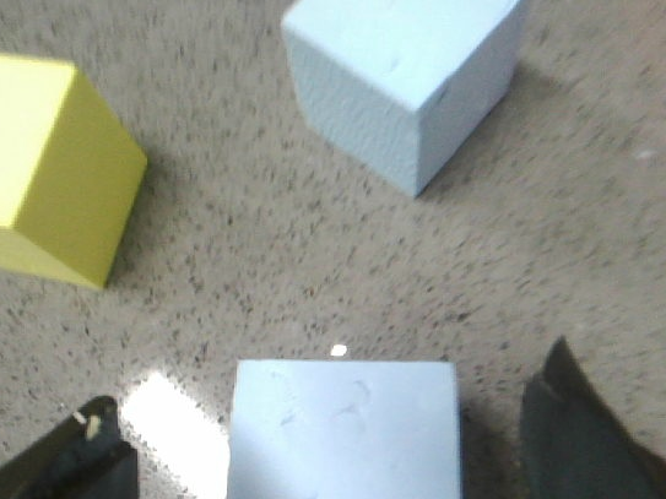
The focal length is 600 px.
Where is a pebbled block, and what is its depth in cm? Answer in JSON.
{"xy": [406, 70], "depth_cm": 18.8}
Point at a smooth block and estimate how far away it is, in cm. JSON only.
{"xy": [345, 470], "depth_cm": 15.0}
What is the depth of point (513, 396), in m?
0.209
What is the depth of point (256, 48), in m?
0.274
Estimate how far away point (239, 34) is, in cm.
27.8
